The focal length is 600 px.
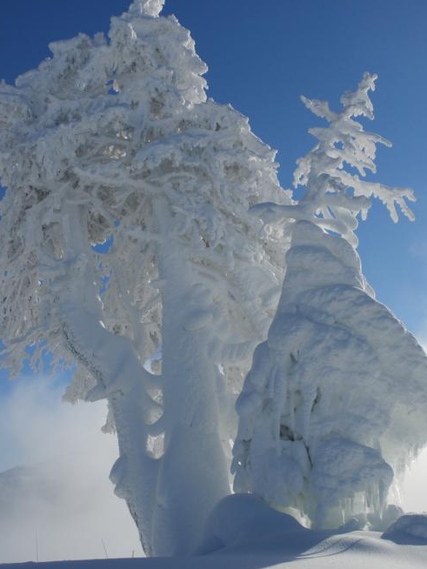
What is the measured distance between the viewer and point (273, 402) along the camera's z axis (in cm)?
782

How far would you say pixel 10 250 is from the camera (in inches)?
473

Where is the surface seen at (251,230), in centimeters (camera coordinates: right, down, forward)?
(72, -103, 1129)

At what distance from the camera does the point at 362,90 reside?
33.3 feet

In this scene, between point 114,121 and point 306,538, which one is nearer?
point 306,538

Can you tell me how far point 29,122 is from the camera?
462 inches

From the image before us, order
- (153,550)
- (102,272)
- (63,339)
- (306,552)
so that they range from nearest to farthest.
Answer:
(306,552) → (153,550) → (63,339) → (102,272)

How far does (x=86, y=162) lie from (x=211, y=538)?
740 cm

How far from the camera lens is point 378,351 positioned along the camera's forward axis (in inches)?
308

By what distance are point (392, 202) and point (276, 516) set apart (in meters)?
5.71

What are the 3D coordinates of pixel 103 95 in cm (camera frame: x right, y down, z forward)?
(-218, -374, 1185)

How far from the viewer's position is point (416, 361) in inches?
303

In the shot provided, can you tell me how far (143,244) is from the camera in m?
11.9

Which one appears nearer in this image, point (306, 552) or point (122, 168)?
point (306, 552)

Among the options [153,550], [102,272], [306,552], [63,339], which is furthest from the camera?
[102,272]

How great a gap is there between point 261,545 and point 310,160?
21.0 feet

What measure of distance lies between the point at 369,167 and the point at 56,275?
227 inches

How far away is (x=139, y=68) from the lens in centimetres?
1228

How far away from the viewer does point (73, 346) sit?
10.4 m

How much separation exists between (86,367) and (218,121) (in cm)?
518

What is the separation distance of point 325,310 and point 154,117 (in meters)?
5.84

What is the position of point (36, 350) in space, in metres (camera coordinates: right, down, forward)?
(-3.68, 1.37, 12.42)
